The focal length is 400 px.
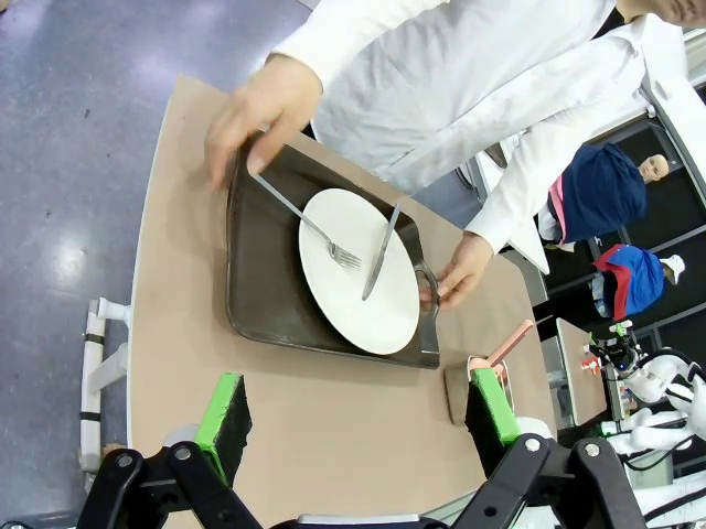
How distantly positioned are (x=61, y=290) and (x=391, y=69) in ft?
3.392

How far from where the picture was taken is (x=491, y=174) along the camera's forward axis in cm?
148.2

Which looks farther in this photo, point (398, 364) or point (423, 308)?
point (423, 308)

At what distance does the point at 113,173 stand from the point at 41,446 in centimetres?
90.1

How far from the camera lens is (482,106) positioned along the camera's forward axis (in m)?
0.674

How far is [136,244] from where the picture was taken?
3.842ft

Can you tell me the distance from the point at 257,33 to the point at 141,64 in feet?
3.099

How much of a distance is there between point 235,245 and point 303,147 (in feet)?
0.798

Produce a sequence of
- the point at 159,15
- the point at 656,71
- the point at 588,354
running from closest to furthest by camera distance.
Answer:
1. the point at 159,15
2. the point at 588,354
3. the point at 656,71

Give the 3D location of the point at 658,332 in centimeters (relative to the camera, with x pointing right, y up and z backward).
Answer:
(317.6, -64.2, -328.2)

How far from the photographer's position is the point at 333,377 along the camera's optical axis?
0.488 metres

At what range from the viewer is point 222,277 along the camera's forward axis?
16.56 inches

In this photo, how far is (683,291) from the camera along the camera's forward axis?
3108 millimetres

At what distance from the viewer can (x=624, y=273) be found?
7.960ft

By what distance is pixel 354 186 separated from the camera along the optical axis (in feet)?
2.057

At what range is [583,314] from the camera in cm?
281.8

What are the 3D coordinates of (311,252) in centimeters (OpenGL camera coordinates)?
(-5.3, 2.3, -51.8)

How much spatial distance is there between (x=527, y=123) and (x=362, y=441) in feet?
2.059

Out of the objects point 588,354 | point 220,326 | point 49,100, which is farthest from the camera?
point 588,354

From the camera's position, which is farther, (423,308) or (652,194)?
(652,194)

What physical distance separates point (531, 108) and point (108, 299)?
119.2 centimetres

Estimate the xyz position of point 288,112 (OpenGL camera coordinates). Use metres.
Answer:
(-0.068, 0.166, -0.397)

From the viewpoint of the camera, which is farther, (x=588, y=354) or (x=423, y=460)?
(x=588, y=354)
